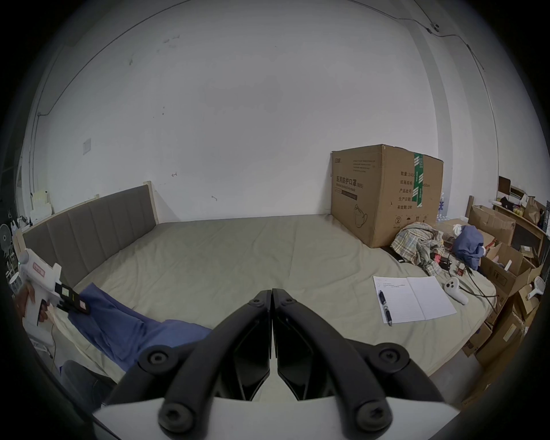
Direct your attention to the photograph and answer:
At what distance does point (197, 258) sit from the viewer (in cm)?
68.8

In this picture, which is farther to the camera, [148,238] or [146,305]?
[148,238]

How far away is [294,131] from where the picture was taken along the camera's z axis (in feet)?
3.56

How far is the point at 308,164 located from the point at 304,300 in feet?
3.26

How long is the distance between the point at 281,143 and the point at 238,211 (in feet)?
2.04

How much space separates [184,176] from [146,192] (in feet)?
1.20

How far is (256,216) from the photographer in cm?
128.0

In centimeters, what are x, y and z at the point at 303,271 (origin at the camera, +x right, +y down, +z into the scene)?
(10.7, 19.2, 58.6)

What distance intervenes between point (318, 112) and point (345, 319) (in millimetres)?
1281

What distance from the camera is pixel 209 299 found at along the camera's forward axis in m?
0.45

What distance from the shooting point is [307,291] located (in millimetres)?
481

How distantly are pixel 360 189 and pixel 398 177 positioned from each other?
0.23 m

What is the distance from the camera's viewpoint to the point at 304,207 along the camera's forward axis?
4.196 ft

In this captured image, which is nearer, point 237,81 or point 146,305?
point 146,305

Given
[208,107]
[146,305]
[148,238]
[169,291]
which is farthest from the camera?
[208,107]

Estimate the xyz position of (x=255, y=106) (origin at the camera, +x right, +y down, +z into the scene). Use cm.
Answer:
(-14.5, -83.7, 100.9)

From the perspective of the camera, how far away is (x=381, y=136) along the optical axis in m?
1.07

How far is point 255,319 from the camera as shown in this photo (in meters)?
0.07

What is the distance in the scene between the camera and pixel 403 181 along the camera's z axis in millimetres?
611

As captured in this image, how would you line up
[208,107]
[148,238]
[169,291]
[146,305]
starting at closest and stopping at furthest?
[146,305] → [169,291] → [148,238] → [208,107]

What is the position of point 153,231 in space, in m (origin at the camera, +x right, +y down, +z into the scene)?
(-0.934, 0.087, 1.021)

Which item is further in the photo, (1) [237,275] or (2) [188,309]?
(1) [237,275]

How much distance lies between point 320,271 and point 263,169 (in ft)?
2.83
